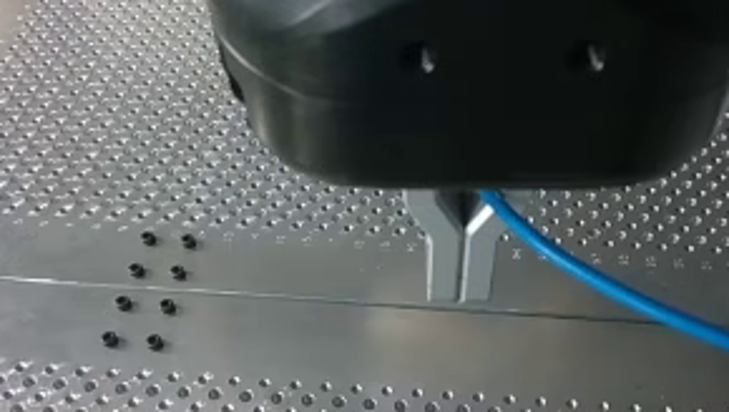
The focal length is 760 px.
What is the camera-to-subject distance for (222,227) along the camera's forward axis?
23.31 inches

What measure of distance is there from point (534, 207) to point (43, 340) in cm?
37.0

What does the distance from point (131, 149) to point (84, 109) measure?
2.88 inches

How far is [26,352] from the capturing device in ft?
1.70

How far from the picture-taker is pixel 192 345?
518 millimetres

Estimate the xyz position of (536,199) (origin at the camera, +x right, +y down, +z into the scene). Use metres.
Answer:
(0.138, -0.005, 0.607)

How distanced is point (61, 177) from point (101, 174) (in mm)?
31

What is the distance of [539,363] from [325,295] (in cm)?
15.7

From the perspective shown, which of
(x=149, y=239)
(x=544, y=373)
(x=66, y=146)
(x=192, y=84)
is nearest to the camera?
(x=544, y=373)

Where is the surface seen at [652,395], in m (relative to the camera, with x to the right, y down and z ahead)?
(0.187, 0.123, 0.484)

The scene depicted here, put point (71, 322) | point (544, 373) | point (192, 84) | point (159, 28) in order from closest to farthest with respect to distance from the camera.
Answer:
1. point (544, 373)
2. point (71, 322)
3. point (192, 84)
4. point (159, 28)

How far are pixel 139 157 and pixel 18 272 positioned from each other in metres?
0.14

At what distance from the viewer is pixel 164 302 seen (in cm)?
54.0

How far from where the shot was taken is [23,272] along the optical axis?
56.4 centimetres

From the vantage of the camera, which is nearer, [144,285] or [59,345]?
[59,345]

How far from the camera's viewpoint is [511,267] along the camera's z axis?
0.56m

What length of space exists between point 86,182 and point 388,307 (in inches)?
10.67

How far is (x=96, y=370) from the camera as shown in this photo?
1.660 feet

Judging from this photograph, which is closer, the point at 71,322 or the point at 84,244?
the point at 71,322

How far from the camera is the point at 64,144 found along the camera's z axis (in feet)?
2.16

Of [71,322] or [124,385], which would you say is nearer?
[124,385]

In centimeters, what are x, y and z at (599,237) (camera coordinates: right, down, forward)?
(18.0, 2.4, 57.8)

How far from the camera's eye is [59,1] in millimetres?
804
